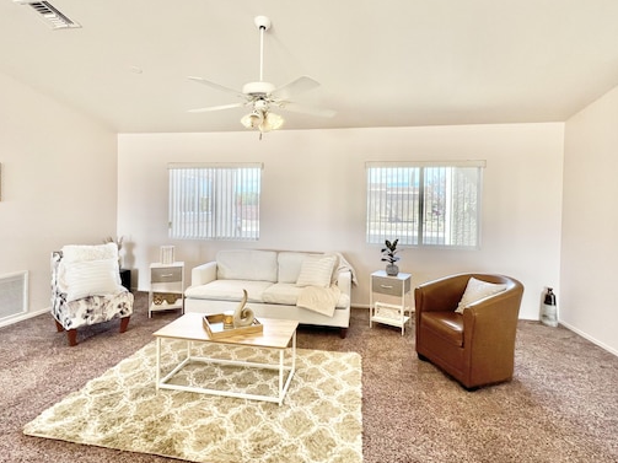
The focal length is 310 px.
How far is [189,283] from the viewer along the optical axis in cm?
502

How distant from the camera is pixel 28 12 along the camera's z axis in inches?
98.8

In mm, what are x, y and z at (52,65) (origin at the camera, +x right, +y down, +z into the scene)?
(-2772, -1802, 3251)

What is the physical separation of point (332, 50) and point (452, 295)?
2.61 meters

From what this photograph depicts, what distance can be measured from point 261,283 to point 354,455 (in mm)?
2503

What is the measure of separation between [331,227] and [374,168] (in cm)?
106

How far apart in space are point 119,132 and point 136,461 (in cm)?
478

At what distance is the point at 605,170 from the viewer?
10.7ft

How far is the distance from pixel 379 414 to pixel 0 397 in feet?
9.20

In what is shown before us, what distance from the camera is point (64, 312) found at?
3.24m

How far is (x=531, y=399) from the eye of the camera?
2497mm

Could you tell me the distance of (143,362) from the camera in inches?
116

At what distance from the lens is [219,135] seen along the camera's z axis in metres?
4.82

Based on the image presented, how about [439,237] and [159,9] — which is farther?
[439,237]

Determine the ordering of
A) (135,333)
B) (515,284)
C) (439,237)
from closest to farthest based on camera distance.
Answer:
(515,284)
(135,333)
(439,237)

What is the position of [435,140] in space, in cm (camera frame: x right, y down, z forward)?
(176, -128, 425)

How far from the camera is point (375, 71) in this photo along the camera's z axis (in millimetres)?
3043

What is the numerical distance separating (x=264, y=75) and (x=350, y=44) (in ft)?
3.08

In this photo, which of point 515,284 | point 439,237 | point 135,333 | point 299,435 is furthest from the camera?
point 439,237

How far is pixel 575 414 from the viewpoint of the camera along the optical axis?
7.65 ft

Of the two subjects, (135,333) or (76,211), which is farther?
(76,211)

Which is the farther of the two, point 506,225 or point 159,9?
point 506,225

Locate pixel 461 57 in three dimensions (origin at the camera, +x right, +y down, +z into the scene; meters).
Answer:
(1.40, -1.61, 2.75)
